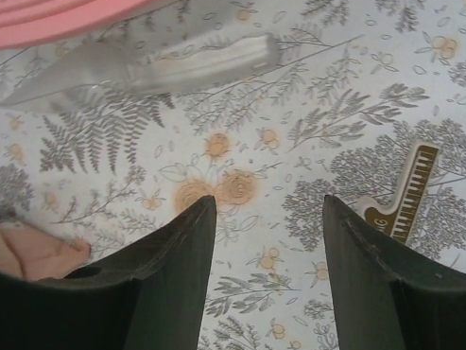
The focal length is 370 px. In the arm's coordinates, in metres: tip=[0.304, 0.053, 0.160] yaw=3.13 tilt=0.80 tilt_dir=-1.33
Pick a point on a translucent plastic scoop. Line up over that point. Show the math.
Translucent plastic scoop: at (94, 71)
Going straight down, the gripper lands at: (317, 162)
Gap right in the image ≈ -0.157 m
Gap up in the image ≈ 0.068 m
Image right, in the arm's axes = (cos(yaw), sin(yaw)) = (cos(3.13), sin(3.13)) = (-1.000, 0.012)
Image up, in the arm's axes = (-sin(yaw), cos(yaw)) = (-0.012, -1.000)
Move = gap right · image right + gap up · image up = -0.157 · (-1.000, 0.012) + 0.068 · (-0.012, -1.000) = (0.156, -0.070) m
Target = tip + move = (0.304, 0.053) + (0.156, -0.070) = (0.460, -0.017) m
Length of the move = √(0.156² + (-0.070)²) = 0.171 m
Lined up before the move (within 0.02 m)? 0.171 ≥ 0.02, so no
